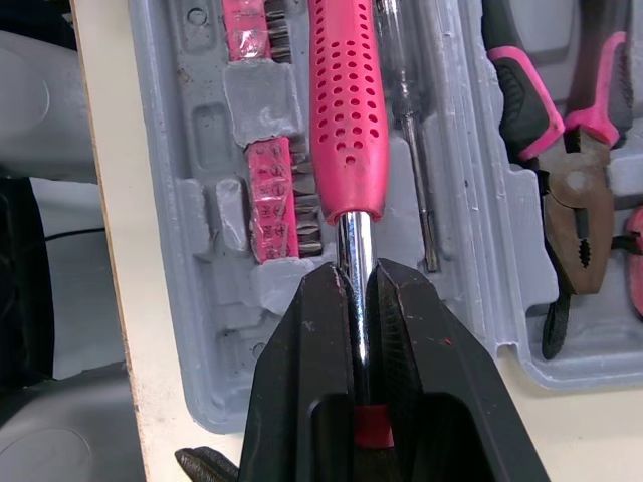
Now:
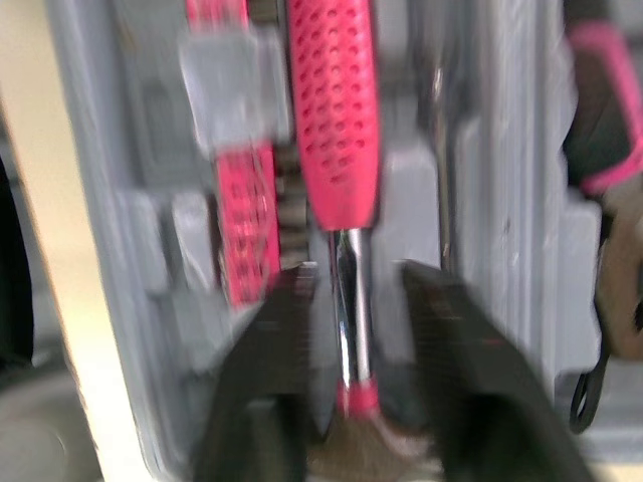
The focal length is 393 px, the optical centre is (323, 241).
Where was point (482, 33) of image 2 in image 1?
[430, 55]
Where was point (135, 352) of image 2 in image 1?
[183, 303]
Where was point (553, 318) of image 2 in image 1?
[514, 258]
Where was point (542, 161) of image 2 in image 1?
[484, 137]
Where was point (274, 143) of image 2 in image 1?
[291, 140]
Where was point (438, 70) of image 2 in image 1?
[404, 86]
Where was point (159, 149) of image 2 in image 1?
[205, 151]
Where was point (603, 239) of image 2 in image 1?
[542, 193]
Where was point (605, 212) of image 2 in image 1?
[539, 173]
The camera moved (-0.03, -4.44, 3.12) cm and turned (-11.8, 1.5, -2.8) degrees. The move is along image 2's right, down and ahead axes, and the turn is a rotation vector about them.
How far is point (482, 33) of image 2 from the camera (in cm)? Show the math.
Match in image 1: (430, 55)
Lens distortion: small
Without the rotation = (430, 55) rotated by (11.8, -1.5, 2.8) degrees = (444, -48)
Disparity in y = -48 - 33 = -81 px
Pixels from centre = -48 - 241 = -289 px
Depth = (focal length * move down - pixels from centre * move ahead) / disparity = (393 * (-4.44) - (-289) * 3.12) / (-81) = (-1744.92 - (-901.68)) / (-81) = -843.24 / (-81) = 10.4 cm
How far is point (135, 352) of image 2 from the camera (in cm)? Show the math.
Match in image 1: (183, 303)
Lens distortion: small
Without the rotation = (183, 303) rotated by (11.8, -1.5, 2.8) degrees = (172, 215)
Disparity in y = 215 - 352 = -137 px
Pixels from centre = 215 - 241 = -26 px
Depth = (focal length * move down - pixels from centre * move ahead) / disparity = (393 * (-4.44) - (-26) * 3.12) / (-137) = (-1744.92 - (-81.12)) / (-137) = -1663.8 / (-137) = 12.1 cm
